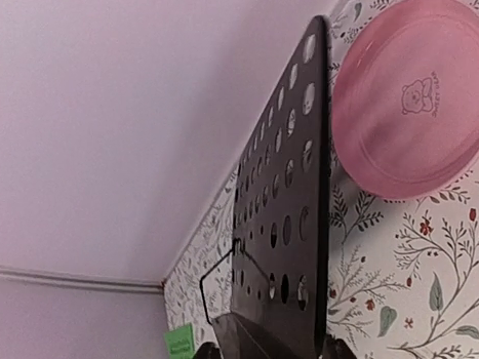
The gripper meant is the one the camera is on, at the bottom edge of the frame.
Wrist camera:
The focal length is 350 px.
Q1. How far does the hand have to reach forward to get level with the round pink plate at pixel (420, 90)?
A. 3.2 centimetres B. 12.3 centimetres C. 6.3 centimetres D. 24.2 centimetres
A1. D. 24.2 centimetres

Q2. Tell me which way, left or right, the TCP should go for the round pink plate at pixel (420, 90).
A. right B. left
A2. A. right

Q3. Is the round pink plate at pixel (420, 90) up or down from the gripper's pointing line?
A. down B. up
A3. B. up

